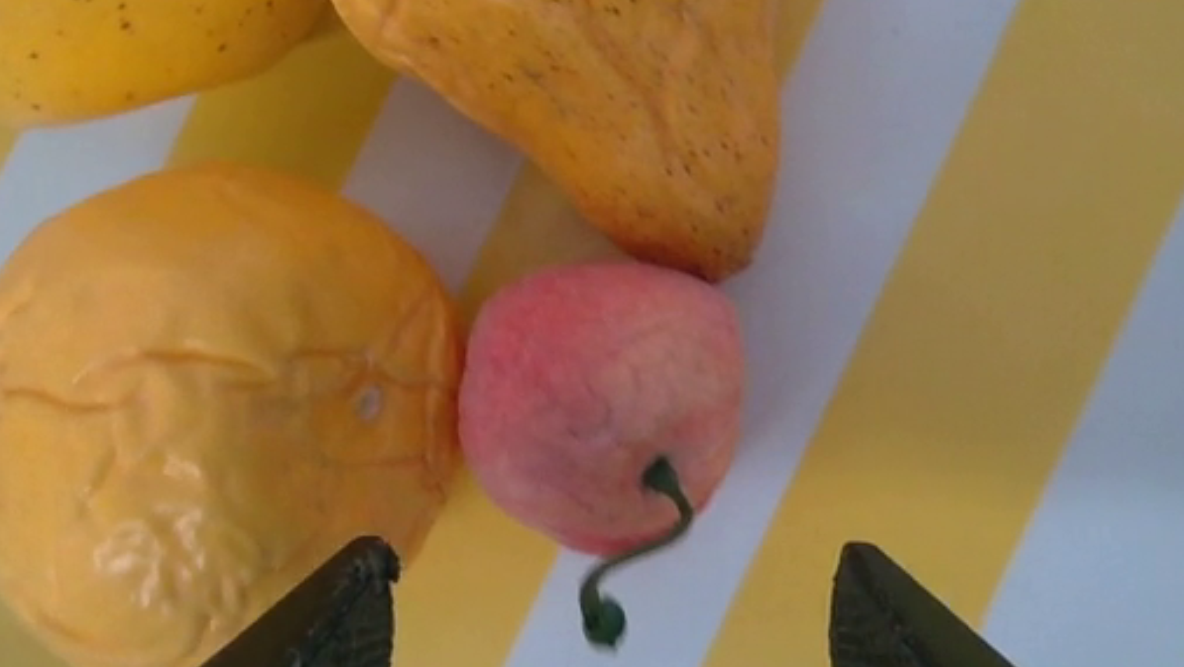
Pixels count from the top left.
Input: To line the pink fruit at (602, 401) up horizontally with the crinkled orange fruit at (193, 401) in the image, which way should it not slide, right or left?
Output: right
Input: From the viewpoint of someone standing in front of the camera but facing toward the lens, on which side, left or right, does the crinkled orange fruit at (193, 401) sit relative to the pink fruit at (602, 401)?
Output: right
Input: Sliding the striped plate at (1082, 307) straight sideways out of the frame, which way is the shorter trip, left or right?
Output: right
